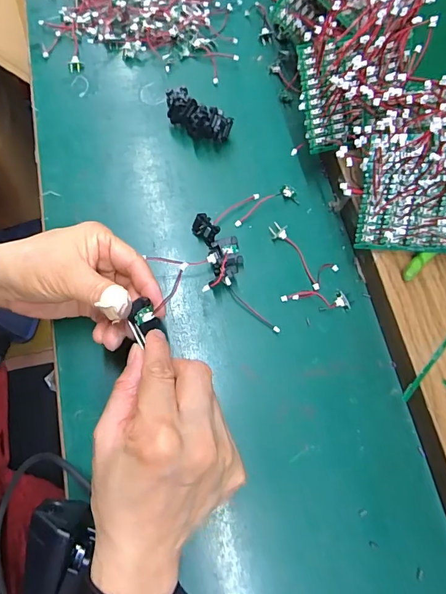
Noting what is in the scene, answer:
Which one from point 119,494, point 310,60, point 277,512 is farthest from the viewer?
point 310,60

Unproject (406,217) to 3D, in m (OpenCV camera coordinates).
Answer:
(0.134, -0.058, 0.303)

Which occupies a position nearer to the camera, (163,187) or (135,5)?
(163,187)

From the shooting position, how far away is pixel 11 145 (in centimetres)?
61.1

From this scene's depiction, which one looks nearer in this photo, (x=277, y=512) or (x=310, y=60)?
(x=277, y=512)

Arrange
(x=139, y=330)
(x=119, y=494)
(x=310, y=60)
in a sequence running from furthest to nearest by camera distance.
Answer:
1. (x=310, y=60)
2. (x=139, y=330)
3. (x=119, y=494)

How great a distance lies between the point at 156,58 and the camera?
0.403 m

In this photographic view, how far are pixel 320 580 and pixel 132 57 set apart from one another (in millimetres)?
477

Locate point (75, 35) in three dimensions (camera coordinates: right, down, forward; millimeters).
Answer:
(-153, -272, 401)

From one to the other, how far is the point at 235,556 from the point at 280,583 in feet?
0.105

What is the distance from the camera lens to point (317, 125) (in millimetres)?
330

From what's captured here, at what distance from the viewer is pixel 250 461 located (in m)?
0.293

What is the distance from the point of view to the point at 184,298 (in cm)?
32.4

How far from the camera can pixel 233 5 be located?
426 mm

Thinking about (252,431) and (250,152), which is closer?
(252,431)

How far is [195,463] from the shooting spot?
0.199 metres

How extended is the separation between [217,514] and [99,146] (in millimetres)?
323

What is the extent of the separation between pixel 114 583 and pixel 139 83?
1.338ft

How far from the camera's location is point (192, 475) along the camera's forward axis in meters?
0.201

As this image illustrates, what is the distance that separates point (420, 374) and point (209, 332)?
15.3cm

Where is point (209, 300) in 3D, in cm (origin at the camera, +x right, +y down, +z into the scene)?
(-1.2, 0.3, 32.5)

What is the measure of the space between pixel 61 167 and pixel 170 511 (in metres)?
0.299

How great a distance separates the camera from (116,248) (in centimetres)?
27.4
